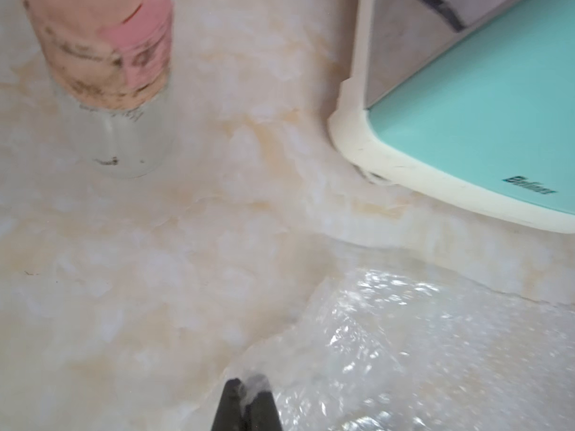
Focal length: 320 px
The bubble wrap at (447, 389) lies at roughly 26.6 cm from the camera.
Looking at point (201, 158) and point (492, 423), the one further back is point (492, 423).
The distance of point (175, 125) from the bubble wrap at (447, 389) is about 27.6 cm.
